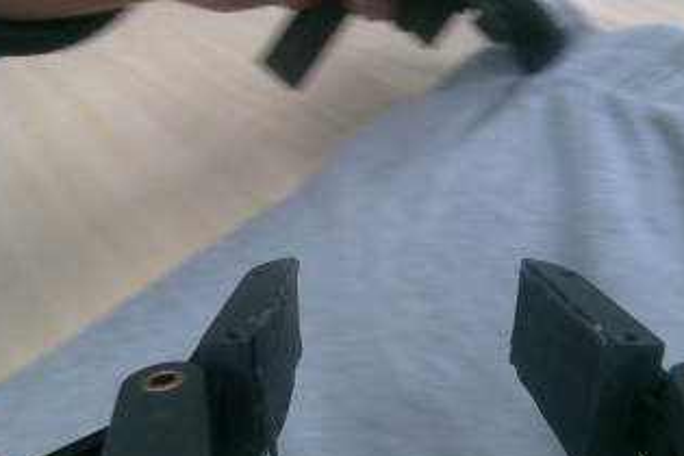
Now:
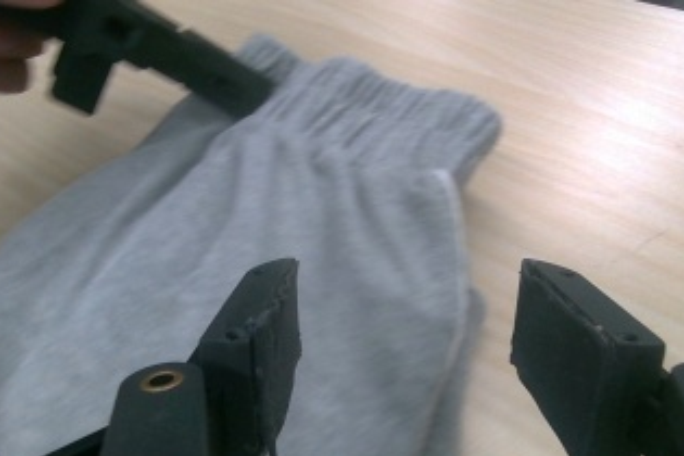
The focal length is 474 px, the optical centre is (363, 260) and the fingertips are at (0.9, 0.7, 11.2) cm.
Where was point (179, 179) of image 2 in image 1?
[490, 119]
